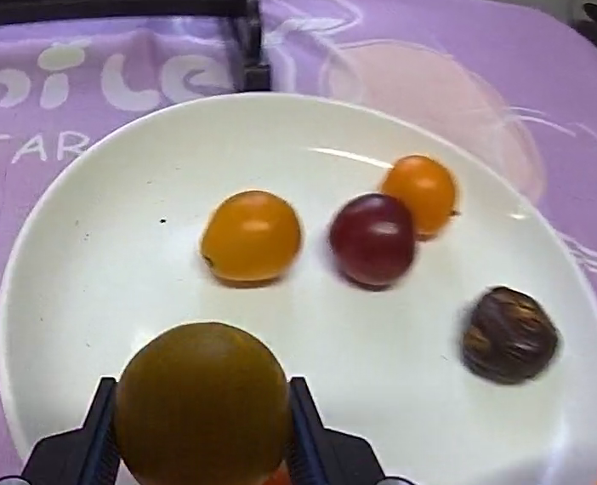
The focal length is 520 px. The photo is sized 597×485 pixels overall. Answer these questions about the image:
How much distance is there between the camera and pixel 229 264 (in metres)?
0.201

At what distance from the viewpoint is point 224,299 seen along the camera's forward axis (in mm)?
211

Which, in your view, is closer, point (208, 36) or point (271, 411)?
point (271, 411)

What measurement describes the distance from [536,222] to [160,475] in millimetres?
227

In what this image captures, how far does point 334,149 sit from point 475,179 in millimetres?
78

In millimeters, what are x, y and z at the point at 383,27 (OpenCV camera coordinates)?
(73, -170, 392)

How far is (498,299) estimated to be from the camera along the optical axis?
215mm

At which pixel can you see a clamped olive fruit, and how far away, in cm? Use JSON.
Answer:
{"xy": [202, 418], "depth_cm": 9.3}

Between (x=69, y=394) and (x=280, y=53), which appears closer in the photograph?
(x=69, y=394)

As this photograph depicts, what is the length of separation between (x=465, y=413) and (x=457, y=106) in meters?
0.216

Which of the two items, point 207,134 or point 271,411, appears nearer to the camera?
point 271,411

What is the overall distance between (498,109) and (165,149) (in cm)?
24.7

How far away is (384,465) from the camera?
7.12 inches

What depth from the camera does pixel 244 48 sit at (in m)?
0.306

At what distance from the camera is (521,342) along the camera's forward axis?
0.202 m

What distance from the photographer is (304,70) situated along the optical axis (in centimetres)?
34.2

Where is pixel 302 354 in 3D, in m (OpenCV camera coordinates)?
(0.002, 0.044, 0.203)

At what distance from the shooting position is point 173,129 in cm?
23.8
